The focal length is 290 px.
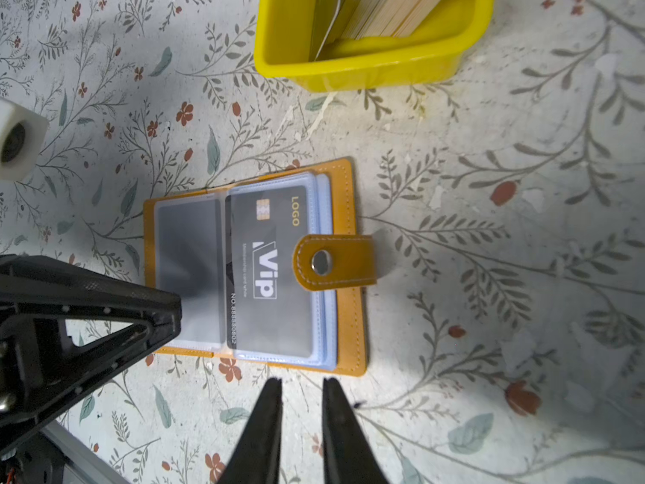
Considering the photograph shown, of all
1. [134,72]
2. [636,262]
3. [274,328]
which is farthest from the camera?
[134,72]

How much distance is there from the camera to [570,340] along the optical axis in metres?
0.121

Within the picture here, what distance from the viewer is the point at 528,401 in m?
0.126

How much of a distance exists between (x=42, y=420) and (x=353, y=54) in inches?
8.55

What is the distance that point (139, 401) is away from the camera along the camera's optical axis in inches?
8.58

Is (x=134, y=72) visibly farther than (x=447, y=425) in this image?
Yes

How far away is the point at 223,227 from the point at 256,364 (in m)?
0.082

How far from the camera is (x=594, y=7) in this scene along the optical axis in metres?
0.117

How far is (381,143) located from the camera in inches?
5.83

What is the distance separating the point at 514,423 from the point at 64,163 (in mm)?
388

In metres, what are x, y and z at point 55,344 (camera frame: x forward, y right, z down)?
(0.139, -0.137, 0.049)

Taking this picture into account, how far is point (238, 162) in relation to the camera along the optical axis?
0.600 feet

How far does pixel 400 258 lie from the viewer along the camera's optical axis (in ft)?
0.475

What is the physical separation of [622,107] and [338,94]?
0.116 meters

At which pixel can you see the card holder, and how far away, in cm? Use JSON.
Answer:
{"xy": [350, 331], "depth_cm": 14.9}

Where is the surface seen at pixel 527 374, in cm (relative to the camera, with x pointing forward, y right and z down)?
(12.6, 8.4, 5.0)

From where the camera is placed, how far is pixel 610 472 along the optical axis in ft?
0.383

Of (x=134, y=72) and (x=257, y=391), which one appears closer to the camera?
(x=257, y=391)
